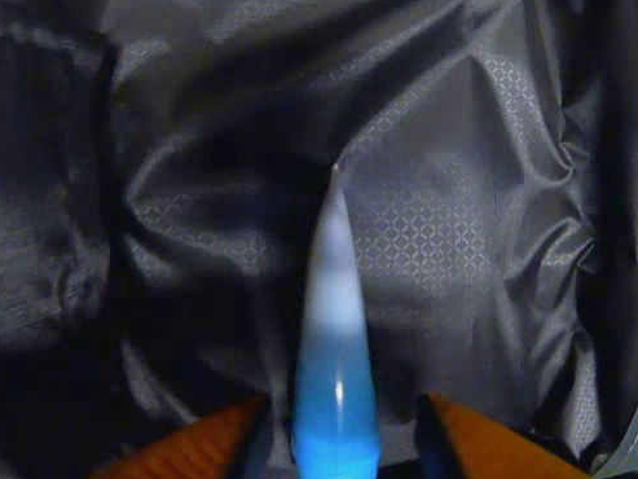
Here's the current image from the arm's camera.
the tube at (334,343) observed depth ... 0.119 m
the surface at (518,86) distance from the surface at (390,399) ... 0.152 m
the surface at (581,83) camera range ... 0.137 m
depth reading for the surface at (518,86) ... 0.140 m
